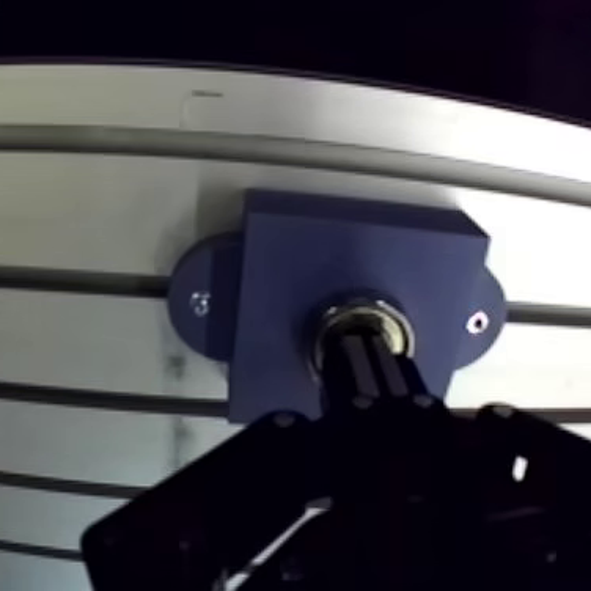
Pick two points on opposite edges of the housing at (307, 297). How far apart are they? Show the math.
Physical size: about 10.3 cm
Endpoints: (171, 323), (485, 265)
Size in the image = sqrt((485 - 171)^2 + (323 - 265)^2) = 319 px
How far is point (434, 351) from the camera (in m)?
0.190
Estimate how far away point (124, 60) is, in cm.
17.1
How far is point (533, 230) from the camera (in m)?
0.200
